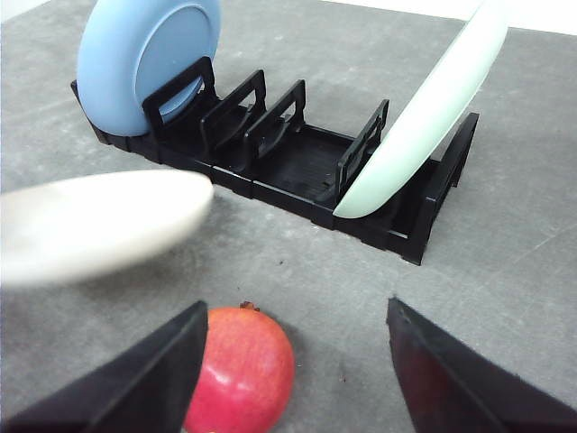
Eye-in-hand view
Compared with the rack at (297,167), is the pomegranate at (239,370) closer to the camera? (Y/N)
Y.
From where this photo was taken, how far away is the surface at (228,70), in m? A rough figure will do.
Its depth is about 0.58m.
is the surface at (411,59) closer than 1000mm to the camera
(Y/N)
Y.
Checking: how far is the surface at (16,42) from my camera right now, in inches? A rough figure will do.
It's 27in away.
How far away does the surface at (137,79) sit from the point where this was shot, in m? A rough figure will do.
Looks like 0.38m.
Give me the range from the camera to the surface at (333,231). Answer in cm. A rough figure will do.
That's 38cm.
